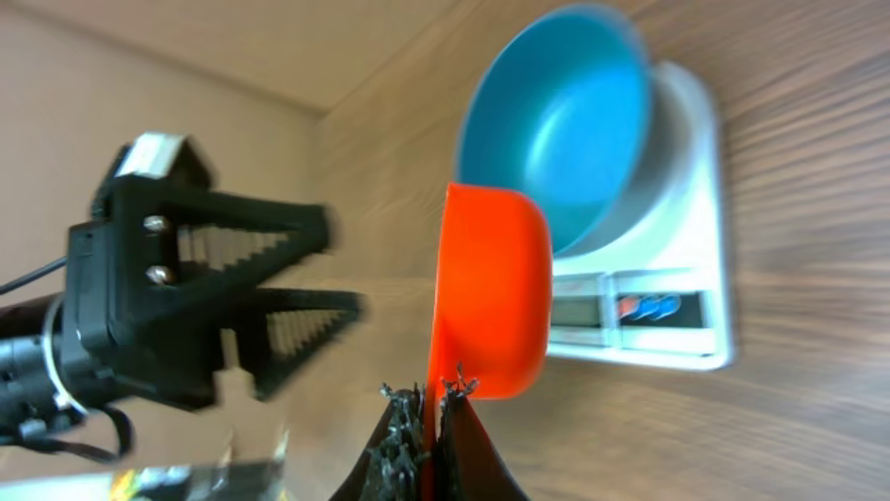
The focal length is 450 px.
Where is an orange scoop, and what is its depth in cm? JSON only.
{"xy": [505, 292], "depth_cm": 10.7}
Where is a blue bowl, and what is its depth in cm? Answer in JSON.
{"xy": [554, 134], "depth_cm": 36.2}
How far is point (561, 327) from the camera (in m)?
0.363
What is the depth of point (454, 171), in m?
0.552
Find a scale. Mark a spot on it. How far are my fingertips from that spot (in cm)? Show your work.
Where the fingertips would meet: at (440, 414), depth ≈ 9.5 cm
Scale: at (641, 312), depth ≈ 30.7 cm
Ahead = object depth - fingertip depth = 30.7 - 9.5 = 21.2 cm
Right of the fingertips ≈ 13.7 cm
Down from the fingertips ≈ 0.9 cm
Distance = √(ahead² + right² + down²) = √(21.2² + 13.7² + 0.9²) = 25.3 cm
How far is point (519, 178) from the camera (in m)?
0.375
